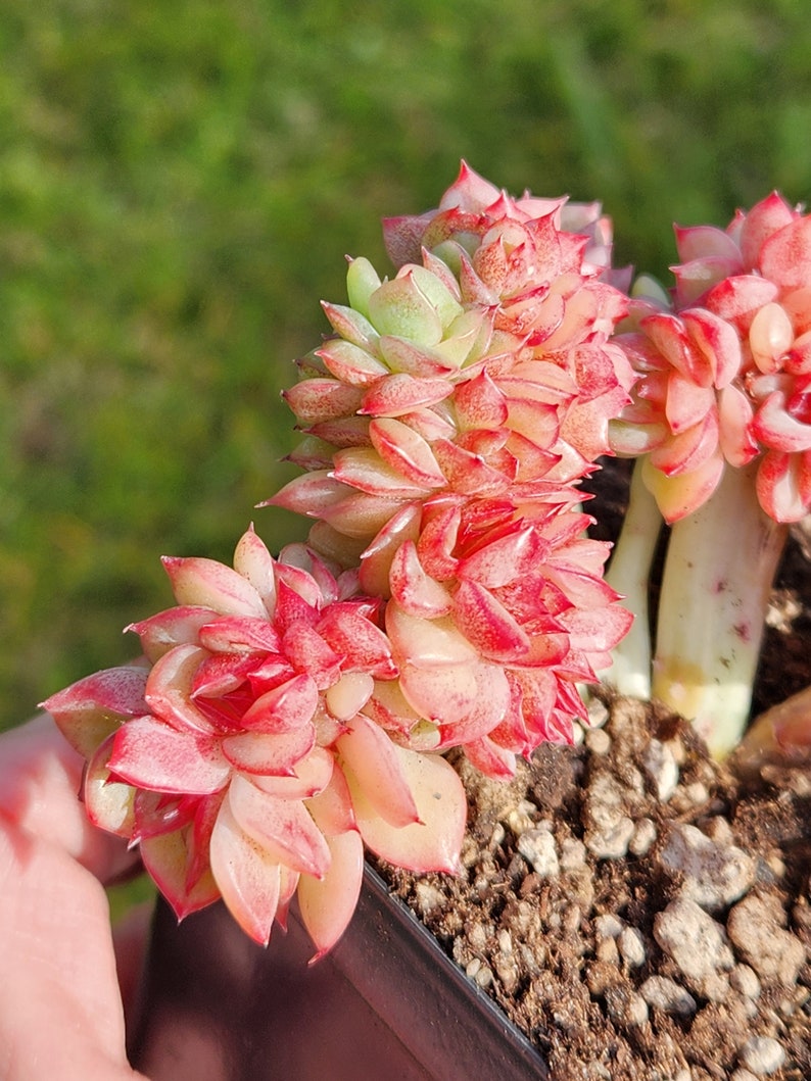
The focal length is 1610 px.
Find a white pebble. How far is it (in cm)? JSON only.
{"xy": [696, 947], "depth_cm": 20.4}
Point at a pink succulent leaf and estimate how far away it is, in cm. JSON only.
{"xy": [244, 876], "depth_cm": 17.4}
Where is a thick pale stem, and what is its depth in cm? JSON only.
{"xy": [716, 608], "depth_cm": 22.6}
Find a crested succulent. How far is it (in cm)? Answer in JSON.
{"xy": [385, 581], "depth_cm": 18.4}
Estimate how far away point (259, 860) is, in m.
0.18
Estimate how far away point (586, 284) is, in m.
0.20
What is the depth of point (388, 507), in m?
0.18
